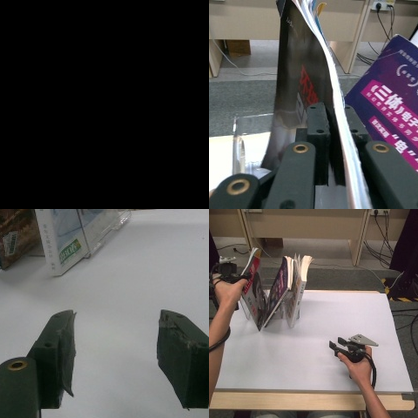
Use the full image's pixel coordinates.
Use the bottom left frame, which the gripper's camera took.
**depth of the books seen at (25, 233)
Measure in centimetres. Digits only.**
35.0

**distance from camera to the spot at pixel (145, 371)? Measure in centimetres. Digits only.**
16.3

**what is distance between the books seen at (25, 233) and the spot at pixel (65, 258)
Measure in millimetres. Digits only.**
112

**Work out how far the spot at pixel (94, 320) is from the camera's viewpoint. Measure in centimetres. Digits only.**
21.5

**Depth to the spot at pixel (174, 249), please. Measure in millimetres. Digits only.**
281

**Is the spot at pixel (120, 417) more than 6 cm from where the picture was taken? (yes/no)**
Yes

